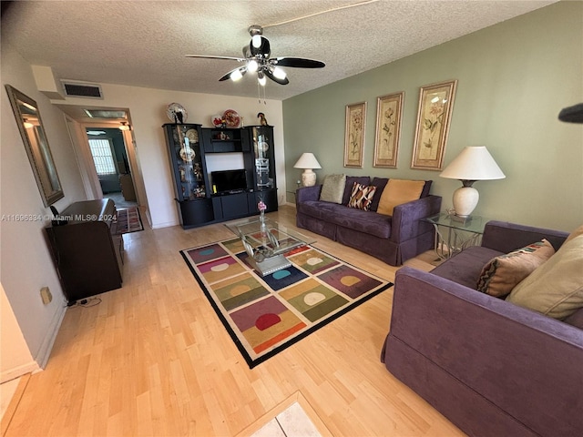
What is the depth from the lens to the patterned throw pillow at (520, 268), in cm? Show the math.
Opposite edges: (482, 292), (543, 238)
Physical span across the line of sight ≈ 39.5 cm
Span in pixels = √((543 - 482)² + (292 - 238)²) = 81 px
Focal length ≈ 230 px
Depth = focal length × physical span / span in pixels = 230 × 39.5 / 81 = 112.2 cm
